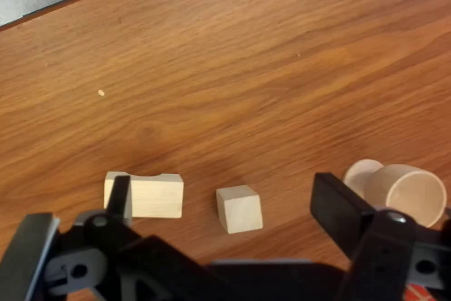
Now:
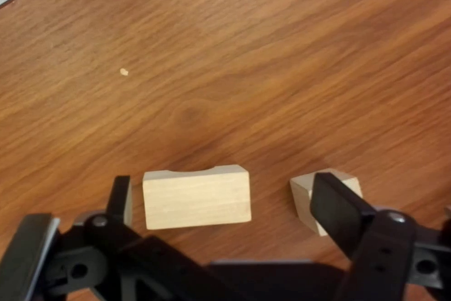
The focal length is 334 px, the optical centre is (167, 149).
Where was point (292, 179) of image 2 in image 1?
[217, 190]
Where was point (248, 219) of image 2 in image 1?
[179, 216]
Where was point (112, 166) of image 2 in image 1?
[83, 163]
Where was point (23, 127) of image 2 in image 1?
[14, 124]
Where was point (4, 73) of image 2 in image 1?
[5, 80]
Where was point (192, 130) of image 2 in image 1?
[148, 144]
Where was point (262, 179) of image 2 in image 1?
[195, 187]
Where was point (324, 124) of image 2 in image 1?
[246, 152]
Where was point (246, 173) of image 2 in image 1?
[181, 182]
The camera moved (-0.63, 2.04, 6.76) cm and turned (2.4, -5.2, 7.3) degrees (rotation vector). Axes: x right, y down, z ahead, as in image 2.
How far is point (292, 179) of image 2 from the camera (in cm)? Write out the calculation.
Match in image 1: (217, 190)
Lens distortion: small
With the camera's turn undone = (217, 190) rotated by (-2.4, 5.2, -7.3) degrees = (255, 196)
Disparity in x = 255 − 292 = -37 px
Pixels from centre = 255 − 167 = 88 px
Depth = (focal length × move right − pixels from centre × move ahead) / disparity = (334 × (-0.63) − 88 × 6.76) / (-37) = (-210.42 − 594.88) / (-37) = -805.3 / (-37) = 21.8 cm
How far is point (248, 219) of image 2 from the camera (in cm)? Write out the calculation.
Match in image 1: (179, 216)
Lens distortion: small
With the camera's turn undone = (179, 216) rotated by (-2.4, 5.2, -7.3) degrees = (219, 227)
Disparity in x = 219 − 248 = -29 px
Pixels from centre = 219 − 167 = 52 px
Depth = (focal length × move right − pixels from centre × move ahead) / disparity = (334 × (-0.63) − 52 × 6.76) / (-29) = (-210.42 − 351.52) / (-29) = -561.94 / (-29) = 19.4 cm
